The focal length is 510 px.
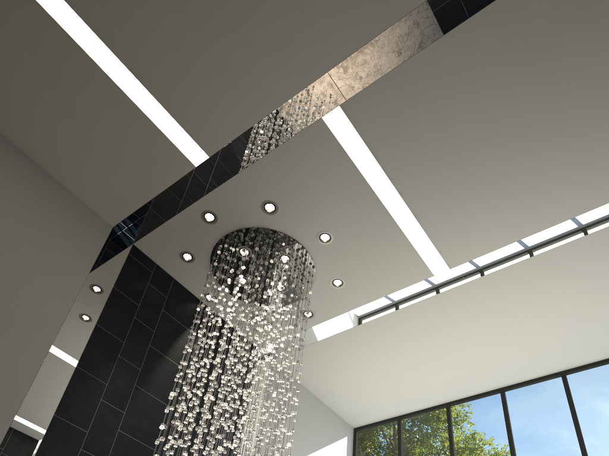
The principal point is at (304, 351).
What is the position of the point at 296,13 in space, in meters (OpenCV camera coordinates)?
(-0.06, -2.70, 4.10)

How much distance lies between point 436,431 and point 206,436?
3766 mm

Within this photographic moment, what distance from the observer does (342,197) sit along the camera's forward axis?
5393 mm

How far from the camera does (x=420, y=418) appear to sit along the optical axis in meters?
8.38

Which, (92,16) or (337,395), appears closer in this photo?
(92,16)

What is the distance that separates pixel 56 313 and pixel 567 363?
6482mm

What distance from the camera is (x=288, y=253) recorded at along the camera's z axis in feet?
19.9

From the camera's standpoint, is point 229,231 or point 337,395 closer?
point 229,231

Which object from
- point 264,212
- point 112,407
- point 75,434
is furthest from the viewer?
point 264,212

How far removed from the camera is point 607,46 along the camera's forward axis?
407 centimetres

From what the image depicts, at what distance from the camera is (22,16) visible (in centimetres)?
431

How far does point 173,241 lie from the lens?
6.10 meters

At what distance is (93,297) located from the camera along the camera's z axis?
547 cm

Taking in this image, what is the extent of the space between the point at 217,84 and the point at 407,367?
461 centimetres

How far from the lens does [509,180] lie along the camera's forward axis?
16.6 ft

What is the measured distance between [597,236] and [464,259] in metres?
1.37

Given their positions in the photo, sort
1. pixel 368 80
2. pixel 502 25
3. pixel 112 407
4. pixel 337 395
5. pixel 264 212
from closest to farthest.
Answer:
pixel 502 25, pixel 368 80, pixel 112 407, pixel 264 212, pixel 337 395

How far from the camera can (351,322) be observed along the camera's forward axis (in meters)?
6.91

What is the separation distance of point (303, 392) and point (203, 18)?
5288mm

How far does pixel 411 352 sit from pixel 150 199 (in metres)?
4.00

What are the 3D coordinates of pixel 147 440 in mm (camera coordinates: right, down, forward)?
(-1672, 951, 5452)

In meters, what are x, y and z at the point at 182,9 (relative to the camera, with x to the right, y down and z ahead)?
(-0.99, -2.77, 4.15)

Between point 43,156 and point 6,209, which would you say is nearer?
point 6,209
